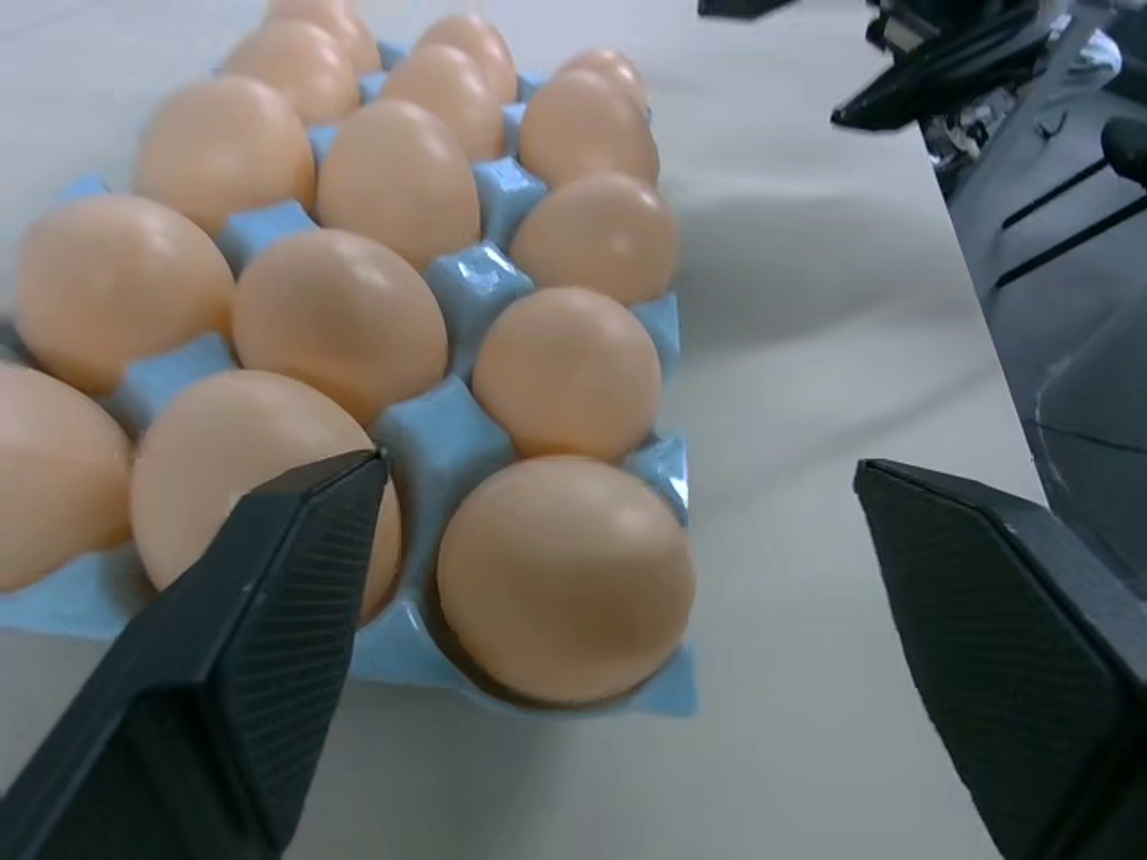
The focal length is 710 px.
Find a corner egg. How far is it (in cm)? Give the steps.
Location: (563, 579)
Opposite edges: (475, 488), (657, 669)
Size in pixels = sqrt((657 - 475)^2 + (669 - 488)^2) = 257 px
Actual size ≈ 4.2 cm
Depth = focal length * actual size / size in pixels = 710 * 4.2 / 257 = 11.6 cm
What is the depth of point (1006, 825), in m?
0.068
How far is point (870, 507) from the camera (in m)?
0.100
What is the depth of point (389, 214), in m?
0.173
